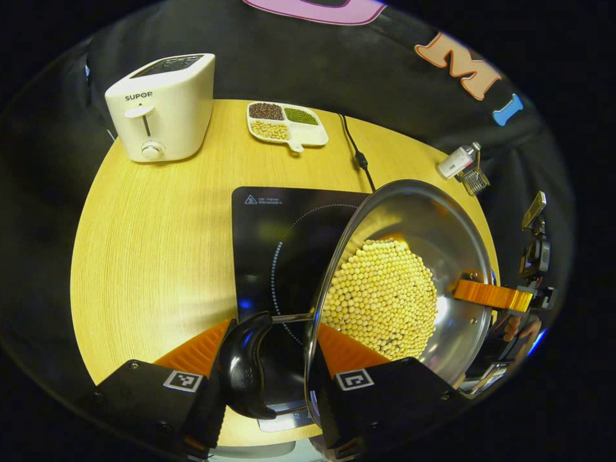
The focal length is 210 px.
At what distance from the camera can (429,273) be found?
0.770ft

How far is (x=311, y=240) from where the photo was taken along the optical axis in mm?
218

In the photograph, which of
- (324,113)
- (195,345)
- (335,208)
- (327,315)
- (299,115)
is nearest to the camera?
(195,345)

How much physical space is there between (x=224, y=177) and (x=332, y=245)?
0.613 feet

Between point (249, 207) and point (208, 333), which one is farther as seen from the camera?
point (249, 207)

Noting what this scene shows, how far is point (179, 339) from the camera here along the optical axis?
0.541ft

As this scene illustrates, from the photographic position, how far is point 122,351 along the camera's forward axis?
0.124 m

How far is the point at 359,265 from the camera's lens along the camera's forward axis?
0.198 m

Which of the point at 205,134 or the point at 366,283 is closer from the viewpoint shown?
the point at 366,283

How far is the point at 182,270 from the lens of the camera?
20.0 cm

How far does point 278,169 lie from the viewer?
12.23 inches

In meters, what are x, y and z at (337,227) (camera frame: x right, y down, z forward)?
(0.034, -0.005, 0.235)

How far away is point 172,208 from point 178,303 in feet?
0.455

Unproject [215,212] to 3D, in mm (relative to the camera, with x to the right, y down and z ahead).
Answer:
(-118, -29, 245)

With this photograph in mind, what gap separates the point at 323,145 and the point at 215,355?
404 millimetres

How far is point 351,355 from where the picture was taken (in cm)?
8.7

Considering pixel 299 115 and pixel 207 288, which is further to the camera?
pixel 299 115

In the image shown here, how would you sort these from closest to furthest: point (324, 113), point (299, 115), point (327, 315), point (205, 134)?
1. point (327, 315)
2. point (205, 134)
3. point (299, 115)
4. point (324, 113)

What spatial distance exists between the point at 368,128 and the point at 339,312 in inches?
20.72

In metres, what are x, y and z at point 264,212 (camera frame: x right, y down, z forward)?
(-0.046, -0.022, 0.214)

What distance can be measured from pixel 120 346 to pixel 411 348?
34.6cm

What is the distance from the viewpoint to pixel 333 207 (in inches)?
9.57

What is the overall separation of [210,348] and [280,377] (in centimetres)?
11.8
